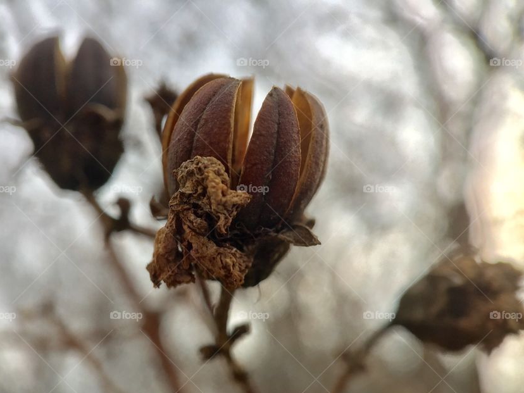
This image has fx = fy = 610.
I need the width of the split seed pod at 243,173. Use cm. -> It's about 1.9 centimetres across.
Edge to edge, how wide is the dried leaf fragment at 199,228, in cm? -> That'd be about 1.1 centimetres.
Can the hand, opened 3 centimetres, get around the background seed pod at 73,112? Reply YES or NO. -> YES
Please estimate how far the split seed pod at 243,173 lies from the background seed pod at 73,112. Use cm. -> That's roughly 3.1 centimetres.
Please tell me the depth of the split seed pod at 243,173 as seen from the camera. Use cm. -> About 7.4 centimetres.
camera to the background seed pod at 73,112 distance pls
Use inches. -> It's 3.5 inches away.
